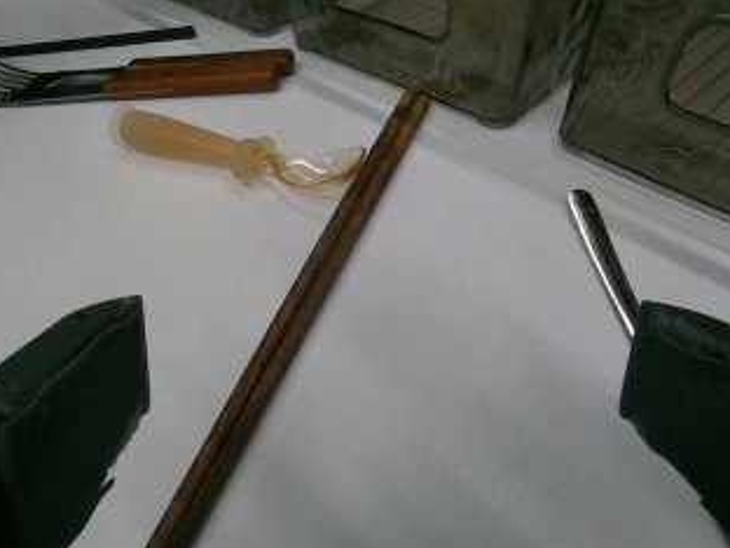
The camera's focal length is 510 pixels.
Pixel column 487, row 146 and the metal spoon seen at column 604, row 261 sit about 75 mm from each other.
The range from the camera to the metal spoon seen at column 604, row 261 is 179 mm.
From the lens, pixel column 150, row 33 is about 331 mm away.
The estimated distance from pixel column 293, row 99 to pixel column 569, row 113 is 133 mm.
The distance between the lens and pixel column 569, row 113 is 212 mm.
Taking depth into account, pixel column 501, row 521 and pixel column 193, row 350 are 103 mm apart.
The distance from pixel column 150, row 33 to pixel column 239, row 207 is 202 mm.
